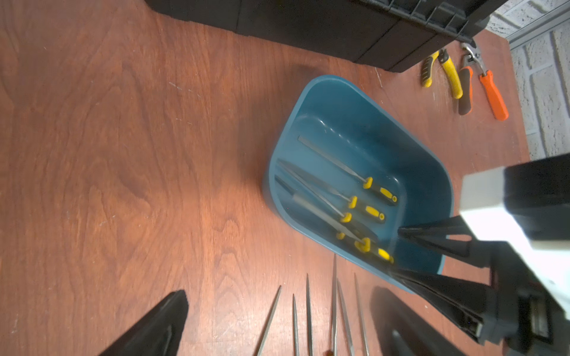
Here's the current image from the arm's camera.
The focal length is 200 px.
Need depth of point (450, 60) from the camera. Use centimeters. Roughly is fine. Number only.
40
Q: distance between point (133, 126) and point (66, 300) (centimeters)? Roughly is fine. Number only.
15
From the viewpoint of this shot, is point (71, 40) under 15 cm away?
no
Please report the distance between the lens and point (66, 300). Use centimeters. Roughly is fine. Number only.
17
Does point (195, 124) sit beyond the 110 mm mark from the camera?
yes
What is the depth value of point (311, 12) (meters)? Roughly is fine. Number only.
0.22
